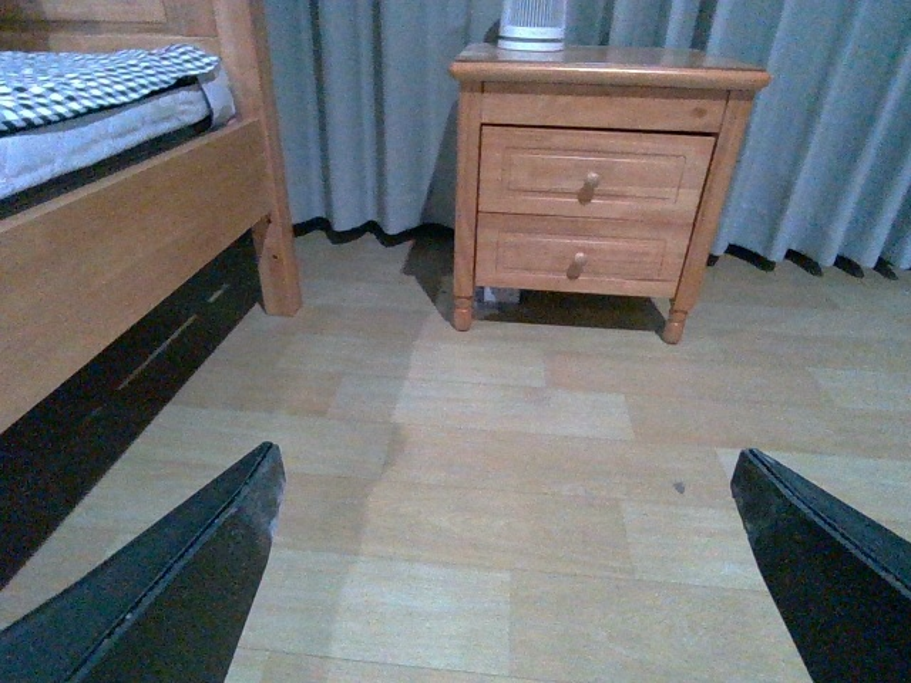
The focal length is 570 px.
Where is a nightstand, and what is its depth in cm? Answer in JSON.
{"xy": [599, 150], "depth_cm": 89.2}
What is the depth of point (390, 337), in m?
1.080
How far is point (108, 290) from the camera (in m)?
0.606
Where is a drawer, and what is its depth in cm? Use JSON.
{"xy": [543, 171], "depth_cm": 91.3}
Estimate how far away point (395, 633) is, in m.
0.586
